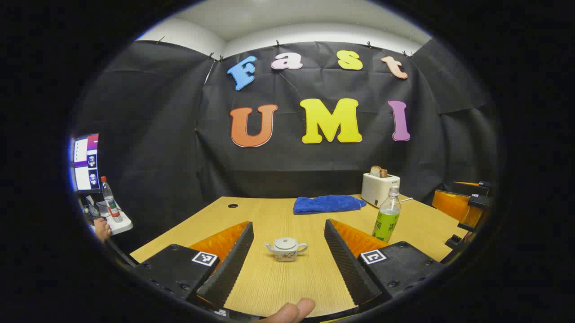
How much distance separates the camera from the teapot at (286,248)?
I'd estimate 26.0 centimeters.
Which is nearer in depth, the toaster at (380,188) or the point at (259,233)?
Going with the point at (259,233).
Is the point at (221,222) farther from the camera than the point at (225,151), or is it the other way around?
The point at (225,151) is more distant.
